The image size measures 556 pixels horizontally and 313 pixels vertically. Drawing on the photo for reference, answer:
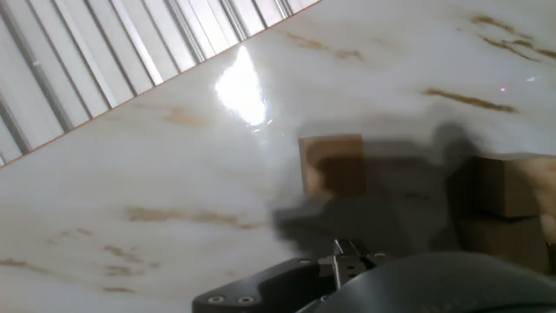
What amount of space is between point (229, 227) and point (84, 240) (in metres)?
0.14

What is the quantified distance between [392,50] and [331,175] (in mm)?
136

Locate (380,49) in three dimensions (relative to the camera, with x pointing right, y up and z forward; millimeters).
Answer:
(89, 101, 365)

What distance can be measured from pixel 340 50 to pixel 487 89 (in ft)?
0.47

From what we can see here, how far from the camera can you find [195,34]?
361mm

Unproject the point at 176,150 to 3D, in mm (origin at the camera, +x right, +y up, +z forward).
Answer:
(-99, 7, 365)

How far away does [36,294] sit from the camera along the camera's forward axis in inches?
14.57

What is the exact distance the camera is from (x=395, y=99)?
368mm

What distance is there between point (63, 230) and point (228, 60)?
0.22 m

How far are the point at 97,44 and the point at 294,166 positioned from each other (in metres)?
0.21

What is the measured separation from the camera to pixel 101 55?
360mm

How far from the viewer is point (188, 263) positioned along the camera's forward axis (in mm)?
372

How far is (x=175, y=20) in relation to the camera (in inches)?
14.15

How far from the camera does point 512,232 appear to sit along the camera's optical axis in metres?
0.33

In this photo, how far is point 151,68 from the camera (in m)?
0.36

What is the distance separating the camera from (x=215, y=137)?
365 mm

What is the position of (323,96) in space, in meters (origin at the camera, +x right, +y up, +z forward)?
(0.037, 0.058, 0.366)

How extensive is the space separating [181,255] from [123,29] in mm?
214
